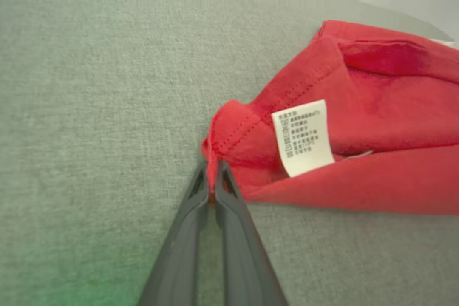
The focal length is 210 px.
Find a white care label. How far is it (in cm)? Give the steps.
Location: (302, 137)
Opposite edges: (298, 106), (310, 170)
Apparent span = sqrt((310 - 298)^2 + (170 - 106)^2) = 65 px
Actual span ≈ 3.1 cm
Distance from the camera = focal length * actual span / apparent span = 210 * 3.1 / 65 = 10.0 cm
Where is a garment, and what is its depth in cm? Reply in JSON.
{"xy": [361, 127], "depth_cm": 11.3}
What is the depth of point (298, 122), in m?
0.092
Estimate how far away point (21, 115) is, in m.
0.090
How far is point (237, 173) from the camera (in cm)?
10.0
